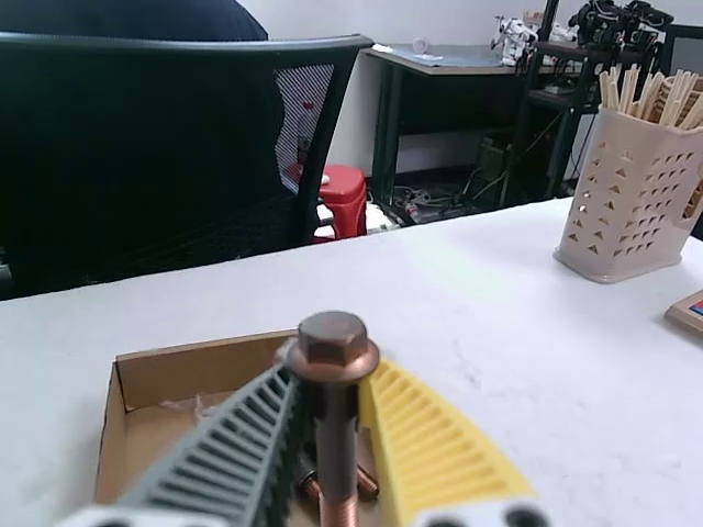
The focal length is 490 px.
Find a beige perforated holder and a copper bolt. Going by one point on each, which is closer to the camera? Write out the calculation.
Beige perforated holder: at (633, 187), depth ≈ 43.5 cm
Copper bolt: at (333, 429), depth ≈ 12.2 cm
Compare the depths: 12.2 < 43.5
Closer to the camera: copper bolt
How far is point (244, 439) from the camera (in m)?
0.10
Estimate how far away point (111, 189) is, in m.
0.63
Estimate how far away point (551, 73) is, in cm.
171.3
